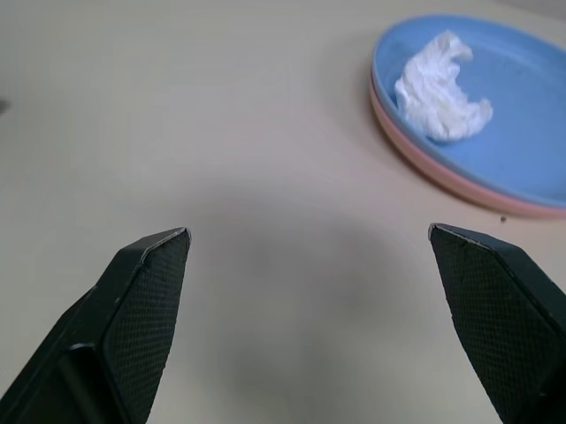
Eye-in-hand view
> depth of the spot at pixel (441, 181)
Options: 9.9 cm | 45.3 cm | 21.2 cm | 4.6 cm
21.2 cm
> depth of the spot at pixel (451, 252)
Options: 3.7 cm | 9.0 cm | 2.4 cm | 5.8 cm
9.0 cm
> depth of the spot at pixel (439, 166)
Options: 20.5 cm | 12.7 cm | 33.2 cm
20.5 cm
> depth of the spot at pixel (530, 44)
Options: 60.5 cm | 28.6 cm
28.6 cm
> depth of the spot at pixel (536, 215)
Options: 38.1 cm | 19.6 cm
19.6 cm
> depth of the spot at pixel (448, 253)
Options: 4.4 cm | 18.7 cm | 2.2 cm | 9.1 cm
9.1 cm
